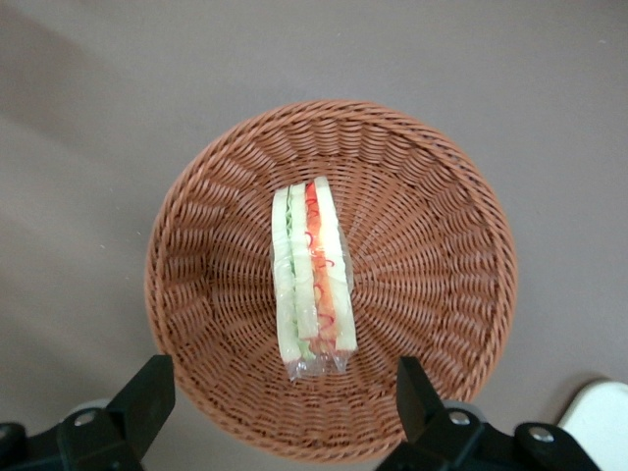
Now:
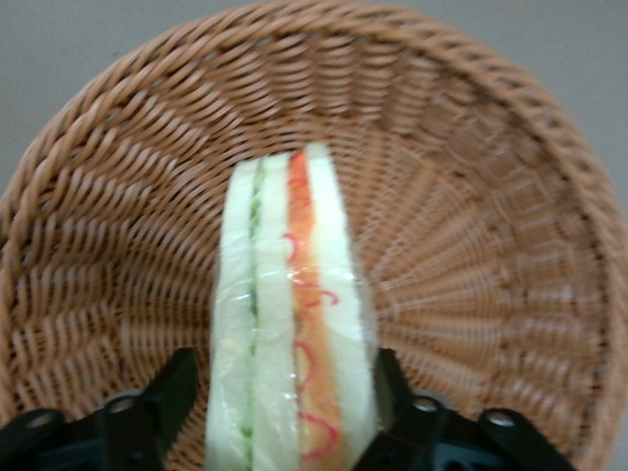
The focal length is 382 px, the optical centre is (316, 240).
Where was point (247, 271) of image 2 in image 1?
[288, 252]
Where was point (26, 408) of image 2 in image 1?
[173, 333]
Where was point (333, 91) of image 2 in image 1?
[328, 144]
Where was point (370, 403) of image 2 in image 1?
[349, 308]
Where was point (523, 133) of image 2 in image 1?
[439, 164]
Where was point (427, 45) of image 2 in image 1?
[377, 121]
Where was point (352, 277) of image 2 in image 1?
[341, 252]
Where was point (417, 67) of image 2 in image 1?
[374, 131]
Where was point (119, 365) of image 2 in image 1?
[212, 313]
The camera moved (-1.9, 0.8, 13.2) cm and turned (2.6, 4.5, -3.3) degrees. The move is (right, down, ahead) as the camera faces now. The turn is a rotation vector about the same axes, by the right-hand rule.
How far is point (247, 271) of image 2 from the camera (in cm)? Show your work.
In image 1: (288, 252)
Lens distortion: small
With the camera's turn undone = (288, 252) rotated by (-2.6, -4.5, 3.3) degrees = (256, 267)
Parallax in x = 256 - 247 = 9 px, too small to triangulate
Depth by eye ≈ 13.8 cm
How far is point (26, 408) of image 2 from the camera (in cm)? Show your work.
In image 1: (173, 333)
Lens distortion: small
With the camera's turn undone = (173, 333) rotated by (-2.6, -4.5, 3.3) degrees = (130, 345)
Parallax in x = 130 - 26 = 104 px
Pixels from centre = 130 - 316 = -186 px
Depth = (focal length × move right - pixels from centre × move ahead) / parallax = (382 × (-1.9) - (-186) × 13.2) / 104 = (-725.8 - (-2455.2)) / 104 = 1729.4 / 104 = 16.6 cm
